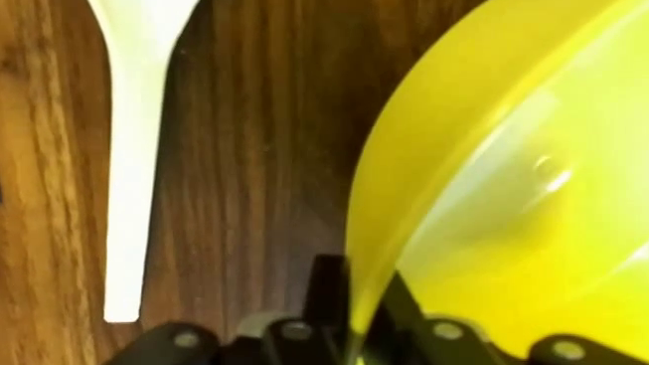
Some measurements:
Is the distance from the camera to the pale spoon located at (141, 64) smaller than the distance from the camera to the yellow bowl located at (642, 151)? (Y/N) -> Y
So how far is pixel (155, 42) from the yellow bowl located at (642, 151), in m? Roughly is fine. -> about 0.15 m
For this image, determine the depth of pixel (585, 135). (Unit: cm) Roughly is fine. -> about 22 cm
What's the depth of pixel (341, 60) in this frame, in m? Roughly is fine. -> about 0.20 m
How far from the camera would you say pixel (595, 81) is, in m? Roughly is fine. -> about 0.21 m
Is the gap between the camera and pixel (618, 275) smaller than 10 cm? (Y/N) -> N
